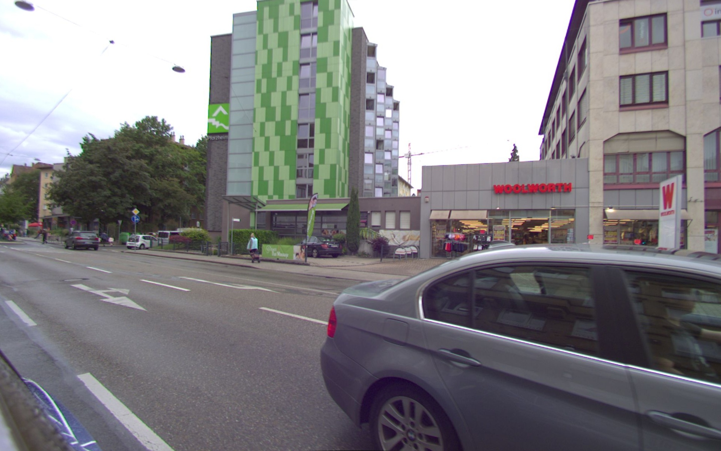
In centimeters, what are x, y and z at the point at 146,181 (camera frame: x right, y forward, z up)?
(-2865, 5146, 568)

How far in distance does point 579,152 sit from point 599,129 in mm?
3404

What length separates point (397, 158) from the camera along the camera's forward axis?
5254 centimetres

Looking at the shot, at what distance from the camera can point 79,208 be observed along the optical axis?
152ft

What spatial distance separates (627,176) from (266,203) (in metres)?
24.6

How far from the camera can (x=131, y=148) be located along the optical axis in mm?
50587

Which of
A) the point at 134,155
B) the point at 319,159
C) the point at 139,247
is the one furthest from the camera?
the point at 134,155

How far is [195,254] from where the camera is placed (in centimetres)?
2884

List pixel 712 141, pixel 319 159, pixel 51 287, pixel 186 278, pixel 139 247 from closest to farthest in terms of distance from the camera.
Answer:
pixel 51 287, pixel 186 278, pixel 712 141, pixel 319 159, pixel 139 247

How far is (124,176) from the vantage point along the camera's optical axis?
48.3m

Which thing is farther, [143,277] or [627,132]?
[627,132]

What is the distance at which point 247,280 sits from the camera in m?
12.3

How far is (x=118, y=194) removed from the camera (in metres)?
47.6

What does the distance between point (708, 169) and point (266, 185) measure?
29545mm

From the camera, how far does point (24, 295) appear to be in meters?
8.54

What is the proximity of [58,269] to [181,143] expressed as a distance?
68.6m

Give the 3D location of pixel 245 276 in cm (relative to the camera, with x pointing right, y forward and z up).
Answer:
(-415, 1423, -191)

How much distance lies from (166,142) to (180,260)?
45.7m

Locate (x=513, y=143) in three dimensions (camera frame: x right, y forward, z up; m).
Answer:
(28.25, 66.89, 14.05)

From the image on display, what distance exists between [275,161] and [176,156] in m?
37.8

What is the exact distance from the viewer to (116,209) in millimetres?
48119

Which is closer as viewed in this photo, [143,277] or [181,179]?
[143,277]
